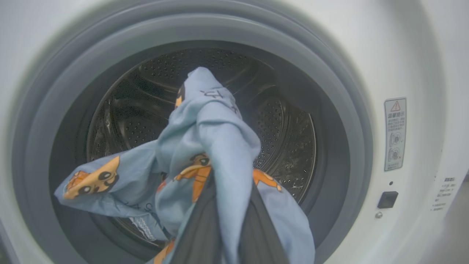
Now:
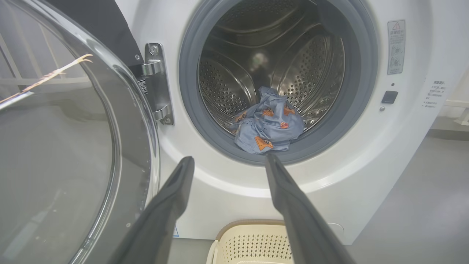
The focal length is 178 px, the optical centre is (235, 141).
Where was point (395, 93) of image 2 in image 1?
[395, 194]
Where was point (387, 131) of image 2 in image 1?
[387, 244]
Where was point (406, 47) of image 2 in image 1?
[407, 134]
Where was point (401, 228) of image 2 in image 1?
out of view
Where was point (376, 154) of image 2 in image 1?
out of view
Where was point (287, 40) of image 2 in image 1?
[239, 100]
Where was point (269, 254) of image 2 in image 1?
out of view
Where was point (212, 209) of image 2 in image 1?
out of view
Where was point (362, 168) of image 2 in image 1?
out of view
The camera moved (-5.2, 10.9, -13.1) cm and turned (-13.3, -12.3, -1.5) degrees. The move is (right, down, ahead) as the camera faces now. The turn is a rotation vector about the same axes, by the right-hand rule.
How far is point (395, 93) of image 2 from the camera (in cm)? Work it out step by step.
Match in image 1: (395, 194)
Lens distortion: too large to triangulate
Depth ≈ 29.8 cm
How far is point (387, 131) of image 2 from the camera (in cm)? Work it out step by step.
Match in image 1: (387, 244)
Lens distortion: too large to triangulate
Depth ≈ 32.7 cm
